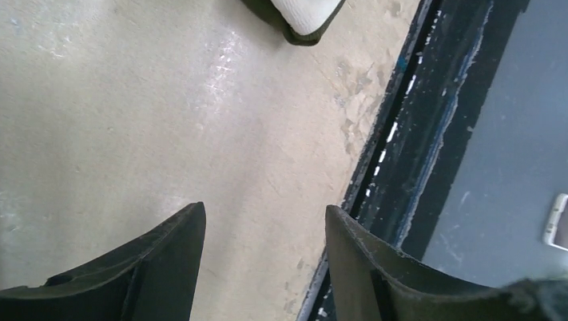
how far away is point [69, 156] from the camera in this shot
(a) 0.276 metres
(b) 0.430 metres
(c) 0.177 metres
(c)
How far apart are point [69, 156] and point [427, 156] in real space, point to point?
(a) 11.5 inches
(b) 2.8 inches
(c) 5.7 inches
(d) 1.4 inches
(a)
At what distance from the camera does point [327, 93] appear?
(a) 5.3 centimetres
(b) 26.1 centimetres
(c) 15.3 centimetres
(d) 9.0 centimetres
(b)
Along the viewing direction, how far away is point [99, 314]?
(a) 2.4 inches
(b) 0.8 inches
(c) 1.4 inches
(a)
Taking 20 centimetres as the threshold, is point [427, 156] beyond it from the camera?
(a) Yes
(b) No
(a)
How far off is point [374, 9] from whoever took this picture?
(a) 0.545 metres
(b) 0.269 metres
(b)
